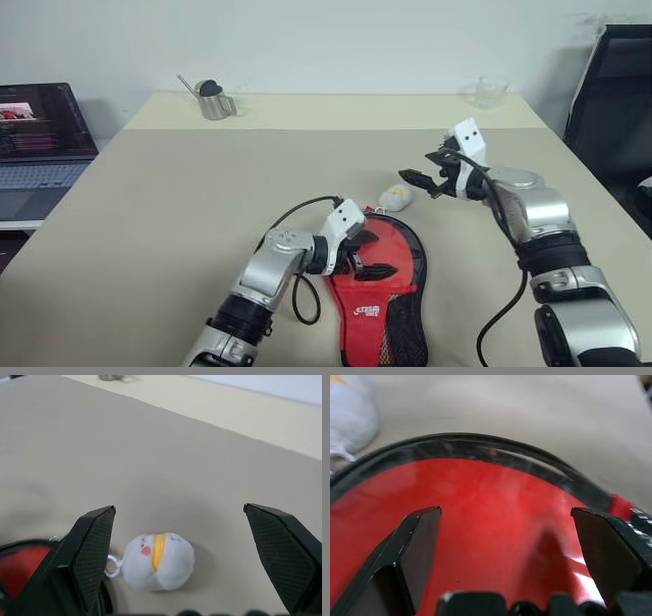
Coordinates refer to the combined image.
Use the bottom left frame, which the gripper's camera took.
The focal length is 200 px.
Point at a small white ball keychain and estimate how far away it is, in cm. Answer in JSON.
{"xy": [158, 560], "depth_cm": 16.5}
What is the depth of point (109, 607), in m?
0.17
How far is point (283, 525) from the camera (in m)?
0.07
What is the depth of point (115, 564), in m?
0.19
